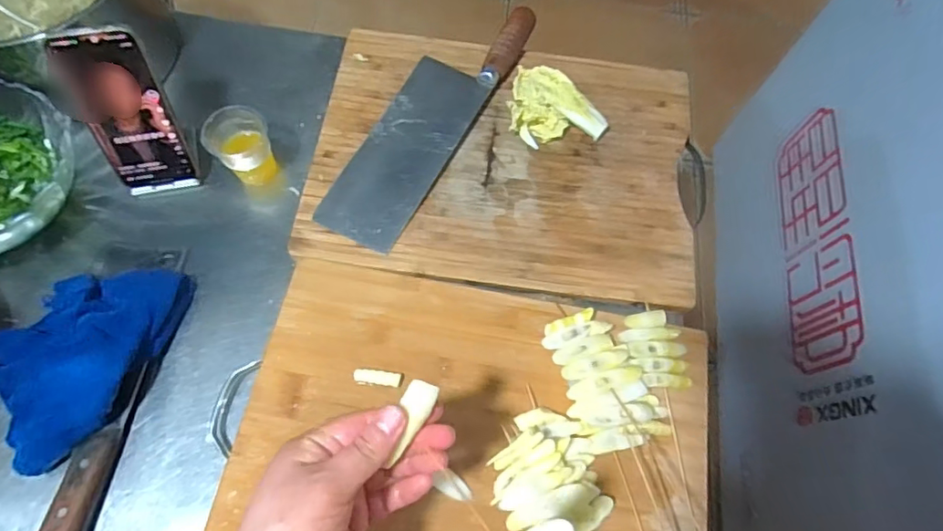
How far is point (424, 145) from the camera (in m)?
0.55
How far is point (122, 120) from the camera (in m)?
0.50
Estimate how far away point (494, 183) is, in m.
0.56
